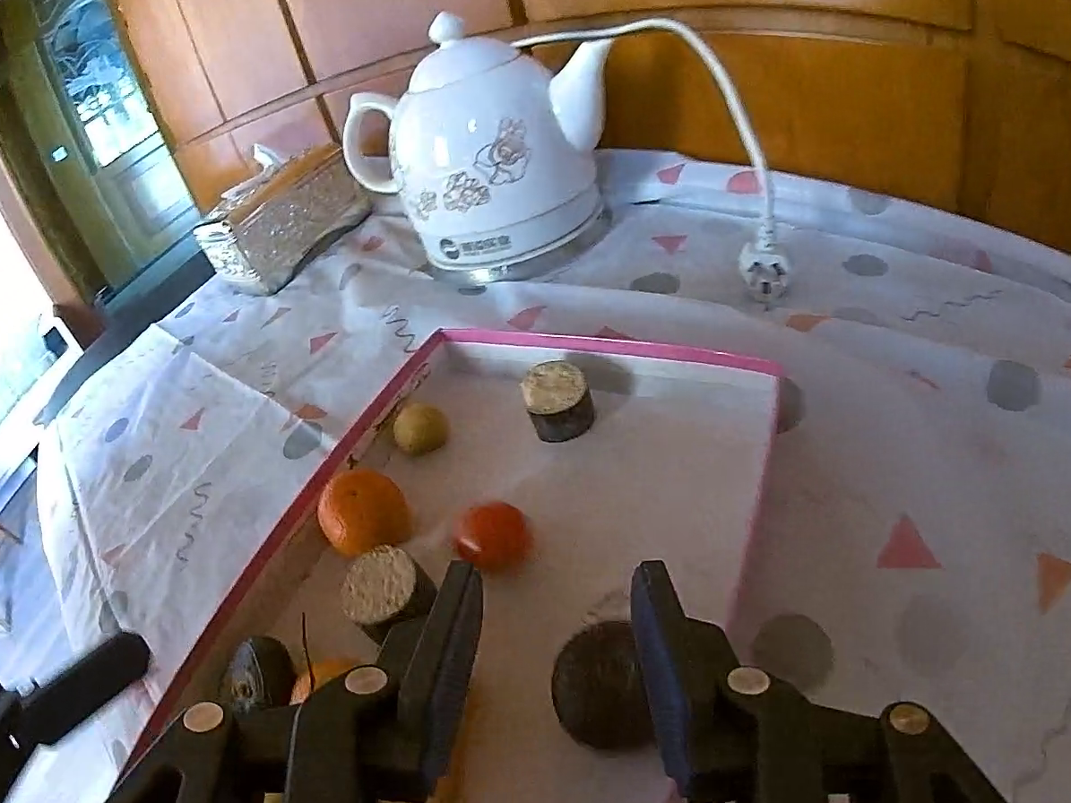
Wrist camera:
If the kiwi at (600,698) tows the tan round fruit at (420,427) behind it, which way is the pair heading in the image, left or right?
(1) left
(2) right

2

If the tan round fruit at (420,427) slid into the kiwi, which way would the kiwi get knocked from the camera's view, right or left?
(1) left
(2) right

2

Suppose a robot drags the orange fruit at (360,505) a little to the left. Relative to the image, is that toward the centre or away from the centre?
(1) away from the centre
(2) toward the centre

1

